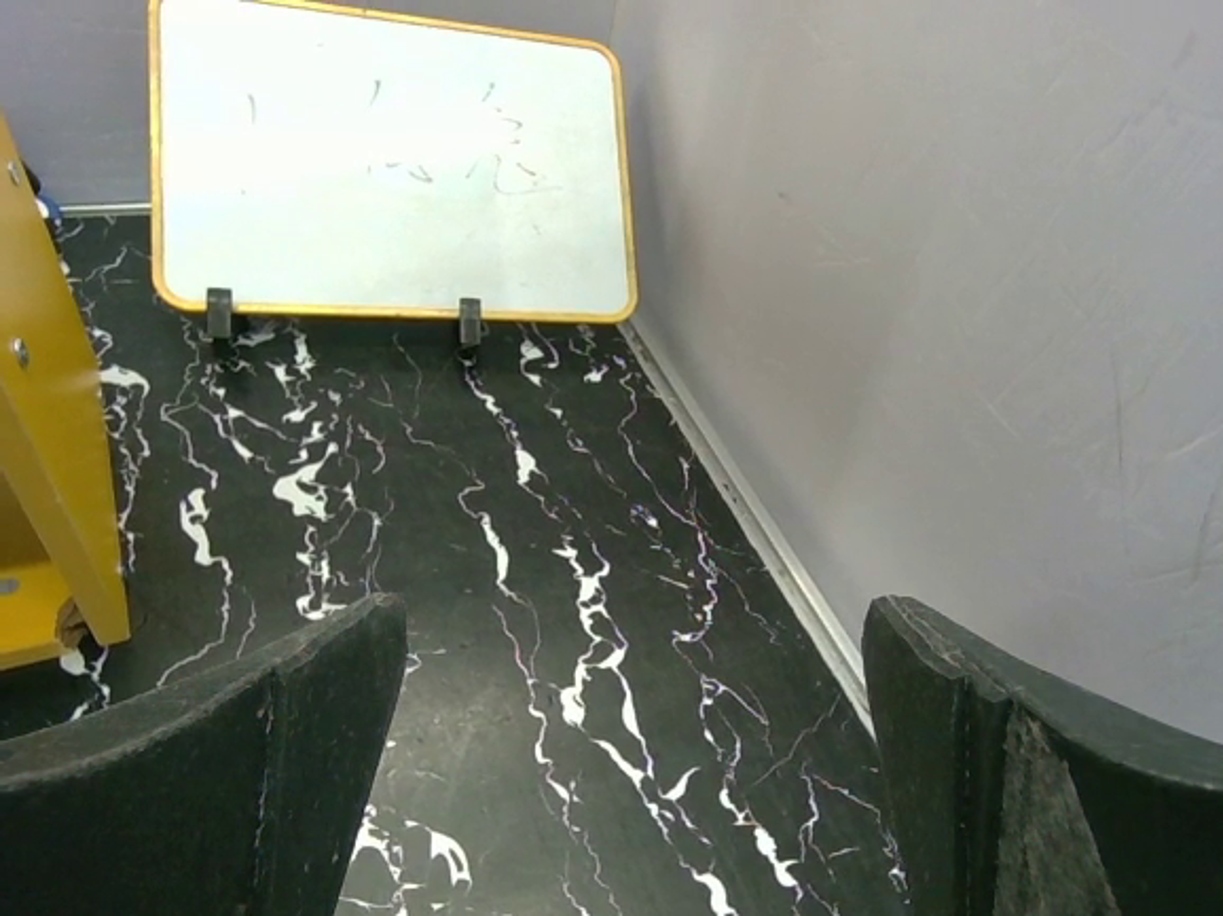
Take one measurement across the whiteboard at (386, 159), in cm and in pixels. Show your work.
Actual size ≈ 29.6 cm
Opposite edges: (154, 154), (625, 165)
Size in pixels = √((625 - 154)² + (165 - 154)²) = 471 px
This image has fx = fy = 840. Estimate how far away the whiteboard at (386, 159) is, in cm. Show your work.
Distance = focal length × actual size / size in pixels = 840 × 29.6 / 471 = 52.8 cm
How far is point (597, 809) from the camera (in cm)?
37.5
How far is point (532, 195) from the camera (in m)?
0.567
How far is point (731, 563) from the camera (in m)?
0.487
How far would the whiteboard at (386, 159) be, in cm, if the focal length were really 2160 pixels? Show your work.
Distance = focal length × actual size / size in pixels = 2160 × 29.6 / 471 = 135.7 cm
